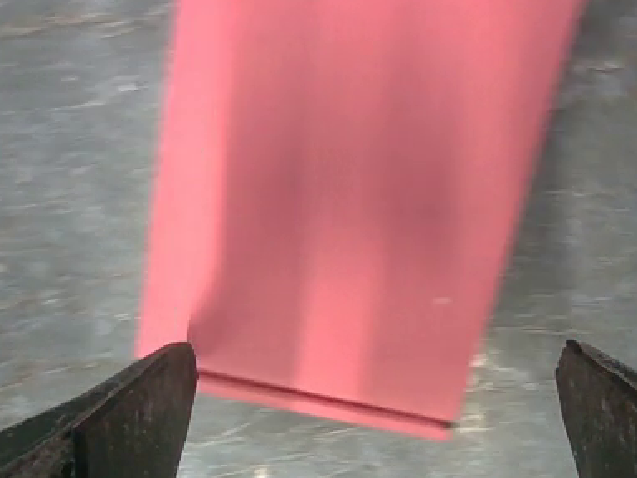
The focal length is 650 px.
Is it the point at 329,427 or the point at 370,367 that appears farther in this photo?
the point at 329,427

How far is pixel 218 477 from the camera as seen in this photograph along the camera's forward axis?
196 mm

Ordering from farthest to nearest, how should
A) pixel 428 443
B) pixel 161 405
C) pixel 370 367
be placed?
pixel 428 443
pixel 370 367
pixel 161 405

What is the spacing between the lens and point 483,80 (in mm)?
133

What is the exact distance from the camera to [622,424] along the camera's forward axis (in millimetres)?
106

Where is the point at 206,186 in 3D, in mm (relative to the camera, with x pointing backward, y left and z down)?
(-146, 24, -11)

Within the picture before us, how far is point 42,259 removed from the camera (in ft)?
0.60

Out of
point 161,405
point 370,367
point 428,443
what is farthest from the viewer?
point 428,443

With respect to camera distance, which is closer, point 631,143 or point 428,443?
point 631,143

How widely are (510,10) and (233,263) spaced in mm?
80

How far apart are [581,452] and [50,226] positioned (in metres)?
0.14

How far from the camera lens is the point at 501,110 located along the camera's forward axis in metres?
0.14

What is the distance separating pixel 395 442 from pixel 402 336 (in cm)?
5.2

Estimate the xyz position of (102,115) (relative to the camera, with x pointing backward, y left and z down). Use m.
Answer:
(-0.172, 0.054, -0.031)

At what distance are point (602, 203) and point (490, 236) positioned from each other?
0.04 meters

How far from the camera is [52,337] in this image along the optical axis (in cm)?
19.0

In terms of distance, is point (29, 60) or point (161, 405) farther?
point (29, 60)

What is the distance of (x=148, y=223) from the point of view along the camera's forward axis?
17.8cm

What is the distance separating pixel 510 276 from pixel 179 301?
0.280 ft

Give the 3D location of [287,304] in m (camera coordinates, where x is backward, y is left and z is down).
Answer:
(-0.151, 0.007, 0.015)

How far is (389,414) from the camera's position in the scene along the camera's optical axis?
156 mm

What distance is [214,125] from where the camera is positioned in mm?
142

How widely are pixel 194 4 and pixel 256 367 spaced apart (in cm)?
8.1
